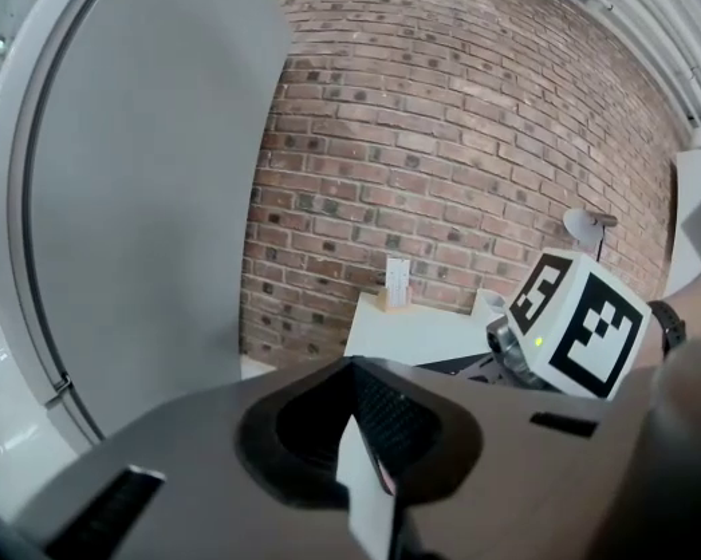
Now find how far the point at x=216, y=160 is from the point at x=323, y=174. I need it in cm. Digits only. 28.9
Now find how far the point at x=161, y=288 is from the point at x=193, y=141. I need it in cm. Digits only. 27.5
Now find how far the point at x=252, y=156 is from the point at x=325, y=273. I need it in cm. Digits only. 39.2
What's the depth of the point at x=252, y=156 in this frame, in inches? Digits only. 17.3
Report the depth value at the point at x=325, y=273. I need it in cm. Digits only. 60.7
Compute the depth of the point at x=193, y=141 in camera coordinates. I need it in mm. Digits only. 256
